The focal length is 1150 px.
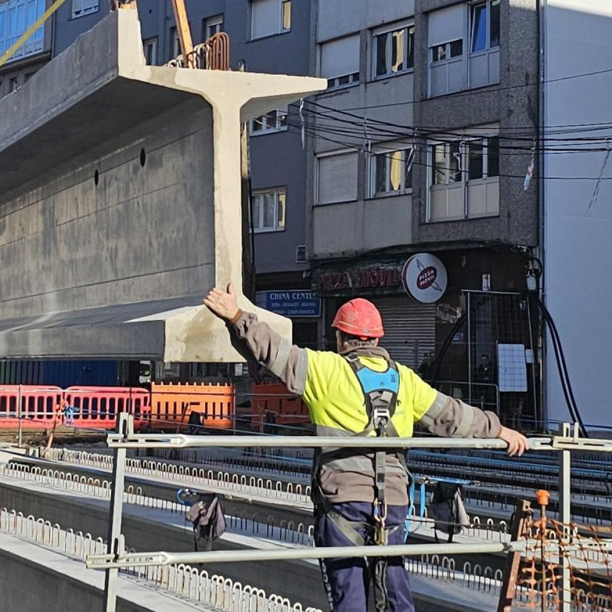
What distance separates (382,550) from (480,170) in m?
23.1

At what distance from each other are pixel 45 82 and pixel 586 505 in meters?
6.86

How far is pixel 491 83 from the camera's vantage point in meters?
27.2

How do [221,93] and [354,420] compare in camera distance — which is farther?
[221,93]

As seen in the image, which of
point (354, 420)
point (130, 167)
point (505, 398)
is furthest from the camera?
point (505, 398)

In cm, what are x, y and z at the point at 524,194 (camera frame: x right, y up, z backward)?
(505, 258, -2648)

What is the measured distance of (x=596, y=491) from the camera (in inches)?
531

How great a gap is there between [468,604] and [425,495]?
118 inches

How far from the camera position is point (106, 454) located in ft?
60.6

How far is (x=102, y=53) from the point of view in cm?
873

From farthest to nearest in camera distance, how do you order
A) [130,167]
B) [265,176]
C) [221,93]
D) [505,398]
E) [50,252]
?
[265,176] > [505,398] > [50,252] > [130,167] > [221,93]

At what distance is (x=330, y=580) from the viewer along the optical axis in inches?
210

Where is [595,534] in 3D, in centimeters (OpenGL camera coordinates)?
(166, -131, -657)

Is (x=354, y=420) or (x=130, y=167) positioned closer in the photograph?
(x=354, y=420)

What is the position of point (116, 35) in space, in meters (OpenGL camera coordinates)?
(-1.41, 2.02, -8.54)

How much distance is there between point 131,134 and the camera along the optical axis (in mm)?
9734

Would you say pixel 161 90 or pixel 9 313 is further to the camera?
pixel 9 313

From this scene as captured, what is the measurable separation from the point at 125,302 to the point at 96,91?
6.67 ft

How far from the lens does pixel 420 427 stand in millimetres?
6133

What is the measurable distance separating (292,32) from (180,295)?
81.4 ft

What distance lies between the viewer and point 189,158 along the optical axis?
8.86 metres

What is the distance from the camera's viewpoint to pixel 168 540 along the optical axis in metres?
11.1

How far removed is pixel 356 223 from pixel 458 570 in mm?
21539
